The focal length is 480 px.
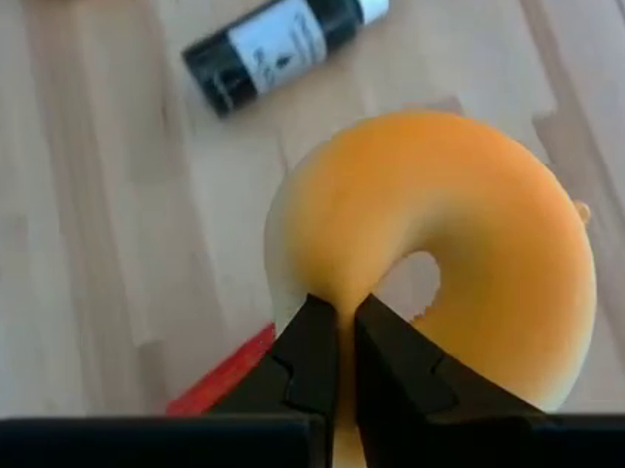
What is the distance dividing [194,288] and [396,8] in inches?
6.80

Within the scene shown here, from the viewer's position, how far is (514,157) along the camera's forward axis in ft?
0.354

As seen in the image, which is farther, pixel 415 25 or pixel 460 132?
pixel 415 25

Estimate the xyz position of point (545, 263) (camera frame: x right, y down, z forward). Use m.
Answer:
(0.050, 0.006, 0.104)

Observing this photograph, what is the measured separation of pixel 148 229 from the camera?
236 mm

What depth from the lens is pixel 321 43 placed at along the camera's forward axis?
0.215 m

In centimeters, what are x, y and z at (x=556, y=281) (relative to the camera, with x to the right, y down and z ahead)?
(5.2, 1.0, 10.3)

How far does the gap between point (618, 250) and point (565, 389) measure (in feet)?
0.469

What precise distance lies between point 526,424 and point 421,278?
0.623 feet

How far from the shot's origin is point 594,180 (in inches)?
8.82

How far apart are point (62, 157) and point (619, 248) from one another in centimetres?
27.4

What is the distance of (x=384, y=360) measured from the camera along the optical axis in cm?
7.3

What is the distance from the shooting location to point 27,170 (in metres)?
0.246

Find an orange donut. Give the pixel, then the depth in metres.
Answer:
[470, 272], 0.110 metres

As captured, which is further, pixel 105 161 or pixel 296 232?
pixel 105 161

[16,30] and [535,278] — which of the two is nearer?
[535,278]

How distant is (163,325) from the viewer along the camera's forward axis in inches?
9.00

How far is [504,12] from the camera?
239mm
